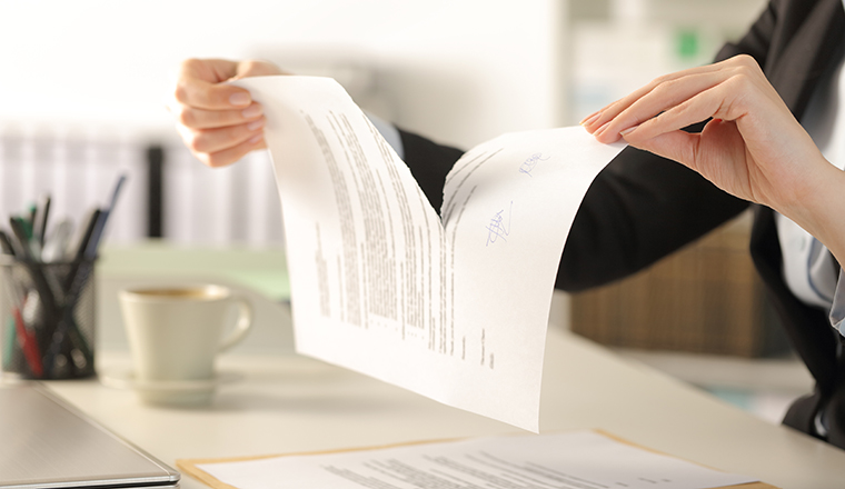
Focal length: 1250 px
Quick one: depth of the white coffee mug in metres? I'd estimate 0.93 m.
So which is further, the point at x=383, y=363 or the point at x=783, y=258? The more distant is the point at x=783, y=258.
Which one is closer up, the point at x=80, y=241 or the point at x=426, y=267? It's the point at x=426, y=267.
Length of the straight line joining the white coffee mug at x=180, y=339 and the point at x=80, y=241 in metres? Estimated: 0.15 m.
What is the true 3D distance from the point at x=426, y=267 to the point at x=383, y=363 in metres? 0.08 m or so.
